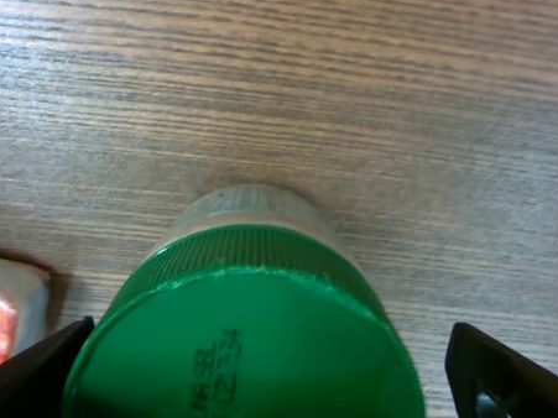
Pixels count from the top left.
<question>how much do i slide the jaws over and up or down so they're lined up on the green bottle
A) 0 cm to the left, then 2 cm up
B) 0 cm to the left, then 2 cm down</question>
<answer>A</answer>
